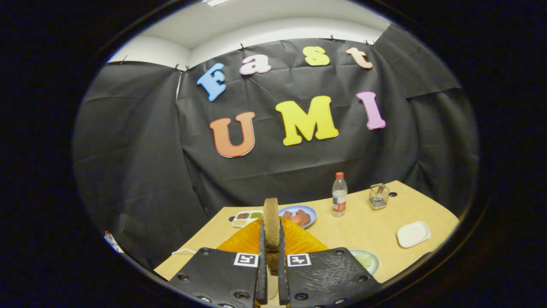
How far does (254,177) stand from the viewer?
867 mm

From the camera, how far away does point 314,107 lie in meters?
0.802

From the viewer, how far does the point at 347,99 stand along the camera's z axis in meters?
0.770

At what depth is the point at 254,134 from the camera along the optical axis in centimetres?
85.1

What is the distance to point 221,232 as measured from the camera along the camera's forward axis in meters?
0.506

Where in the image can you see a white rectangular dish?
(413,234)

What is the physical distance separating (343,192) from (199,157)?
2.931ft

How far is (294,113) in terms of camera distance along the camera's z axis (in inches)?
32.32

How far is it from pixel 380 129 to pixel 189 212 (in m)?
1.524

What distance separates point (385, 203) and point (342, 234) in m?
0.271

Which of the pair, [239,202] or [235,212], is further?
[239,202]

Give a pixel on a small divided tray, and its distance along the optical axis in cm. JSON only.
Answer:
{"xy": [245, 218], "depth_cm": 61.9}

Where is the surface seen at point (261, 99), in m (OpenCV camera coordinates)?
(-0.109, -0.428, 0.827)

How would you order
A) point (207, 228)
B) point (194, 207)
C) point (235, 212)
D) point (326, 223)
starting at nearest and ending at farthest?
1. point (326, 223)
2. point (207, 228)
3. point (235, 212)
4. point (194, 207)

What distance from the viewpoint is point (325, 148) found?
83.3cm

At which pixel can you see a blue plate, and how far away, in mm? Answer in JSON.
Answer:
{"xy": [310, 211], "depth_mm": 597}

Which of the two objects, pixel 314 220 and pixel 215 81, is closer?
pixel 314 220

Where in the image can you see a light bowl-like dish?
(366, 259)

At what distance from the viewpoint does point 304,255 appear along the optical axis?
0.061m

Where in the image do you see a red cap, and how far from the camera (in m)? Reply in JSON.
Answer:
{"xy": [339, 175], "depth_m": 0.506}

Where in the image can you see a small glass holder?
(379, 195)

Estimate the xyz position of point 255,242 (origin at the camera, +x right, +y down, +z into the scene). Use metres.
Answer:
(-0.017, 0.076, 0.084)

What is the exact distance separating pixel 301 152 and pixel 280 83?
21.44 inches
